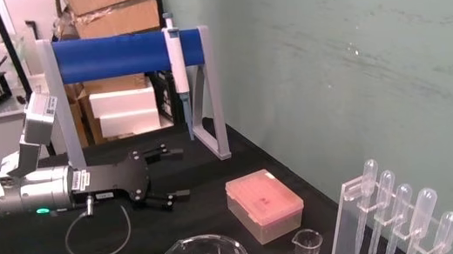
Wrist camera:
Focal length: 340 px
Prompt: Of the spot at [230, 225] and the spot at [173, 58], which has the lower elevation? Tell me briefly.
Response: Of the spot at [230, 225] and the spot at [173, 58], the spot at [230, 225] is lower.

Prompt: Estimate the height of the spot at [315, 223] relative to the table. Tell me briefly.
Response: Relative to the table, the height of the spot at [315, 223] is 0.0 centimetres.

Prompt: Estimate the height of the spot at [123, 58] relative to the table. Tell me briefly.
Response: Measured up from the table, the spot at [123, 58] is at 23.6 centimetres.

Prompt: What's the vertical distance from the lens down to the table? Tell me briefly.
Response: The lens's height over the table is 40.3 centimetres.

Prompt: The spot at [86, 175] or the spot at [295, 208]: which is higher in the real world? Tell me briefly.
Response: Of the spot at [86, 175] and the spot at [295, 208], the spot at [86, 175] is higher.

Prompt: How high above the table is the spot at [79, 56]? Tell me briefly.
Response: The spot at [79, 56] is 24.9 centimetres above the table.

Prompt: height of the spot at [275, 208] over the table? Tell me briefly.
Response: The spot at [275, 208] is 5.3 centimetres above the table.

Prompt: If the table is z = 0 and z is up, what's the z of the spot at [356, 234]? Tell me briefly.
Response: Measured up from the table, the spot at [356, 234] is at 12.4 centimetres.

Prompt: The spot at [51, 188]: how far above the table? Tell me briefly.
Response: Measured up from the table, the spot at [51, 188] is at 14.1 centimetres.

